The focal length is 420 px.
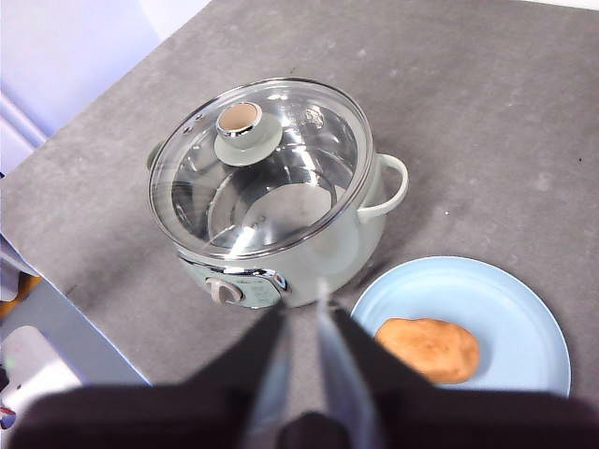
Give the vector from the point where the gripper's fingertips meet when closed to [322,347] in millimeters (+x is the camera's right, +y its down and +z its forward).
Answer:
(5, 10, -13)

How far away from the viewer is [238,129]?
1.312 feet

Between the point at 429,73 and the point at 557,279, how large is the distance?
1.185 feet

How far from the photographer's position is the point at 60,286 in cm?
58.6

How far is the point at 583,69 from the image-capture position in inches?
22.56

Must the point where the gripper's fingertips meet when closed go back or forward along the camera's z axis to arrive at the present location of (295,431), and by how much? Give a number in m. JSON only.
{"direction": "forward", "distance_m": 0.061}

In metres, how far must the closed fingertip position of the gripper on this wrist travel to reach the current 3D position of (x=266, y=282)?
0.271

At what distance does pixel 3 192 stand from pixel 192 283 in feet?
1.476

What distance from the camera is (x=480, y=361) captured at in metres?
0.405

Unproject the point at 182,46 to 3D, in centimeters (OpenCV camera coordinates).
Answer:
(-25.3, -36.1, 86.4)

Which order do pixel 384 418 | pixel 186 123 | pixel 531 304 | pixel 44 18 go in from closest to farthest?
1. pixel 384 418
2. pixel 531 304
3. pixel 186 123
4. pixel 44 18

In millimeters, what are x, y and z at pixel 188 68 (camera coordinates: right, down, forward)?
(-228, -297, 814)

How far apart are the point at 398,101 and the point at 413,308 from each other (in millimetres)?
327

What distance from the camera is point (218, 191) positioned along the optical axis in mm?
532

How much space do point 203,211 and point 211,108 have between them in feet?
0.399

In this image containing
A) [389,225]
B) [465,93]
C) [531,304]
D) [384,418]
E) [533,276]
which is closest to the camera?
[384,418]

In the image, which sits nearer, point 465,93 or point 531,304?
point 531,304

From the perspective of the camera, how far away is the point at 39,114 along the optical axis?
4.524 feet

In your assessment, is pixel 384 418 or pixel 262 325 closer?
pixel 384 418

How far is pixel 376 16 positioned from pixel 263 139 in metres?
0.484

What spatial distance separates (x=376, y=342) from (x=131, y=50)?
1693mm

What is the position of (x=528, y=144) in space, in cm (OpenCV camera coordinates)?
(27.6, -9.8, 52.9)

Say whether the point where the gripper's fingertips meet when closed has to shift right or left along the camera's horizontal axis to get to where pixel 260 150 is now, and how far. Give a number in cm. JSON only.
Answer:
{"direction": "left", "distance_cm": 4.5}

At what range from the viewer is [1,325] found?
166.3 centimetres

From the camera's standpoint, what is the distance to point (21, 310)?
168.1cm

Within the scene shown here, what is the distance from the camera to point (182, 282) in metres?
0.543
